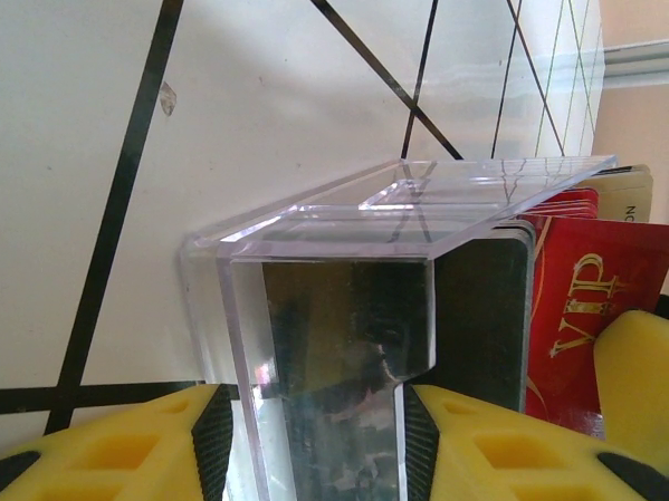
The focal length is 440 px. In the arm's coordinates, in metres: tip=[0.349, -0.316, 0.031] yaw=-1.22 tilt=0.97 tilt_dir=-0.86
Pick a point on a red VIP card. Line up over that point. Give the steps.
Red VIP card: pixel (600, 269)
Where the gripper would land: (245, 377)
Gap right in the picture ≈ 0.058 m
Gap up in the picture ≈ 0.026 m
Picture right, in the arm's axes = (cos(yaw), sin(yaw)) = (cos(-1.22), sin(-1.22)) = (0.344, -0.939)
Picture up, in the arm's axes = (-sin(yaw), cos(yaw)) = (0.939, 0.344)
Move = gap right * picture right + gap up * picture up = 0.058 * (0.344, -0.939) + 0.026 * (0.939, 0.344) = (0.044, -0.046) m
Goal = tip + move = (0.349, -0.316) + (0.044, -0.046) = (0.393, -0.362) m
Length of the move = sqrt(0.044^2 + (-0.046)^2) = 0.064 m
Lined up already (within 0.02 m)? 0.064 >= 0.02, so no
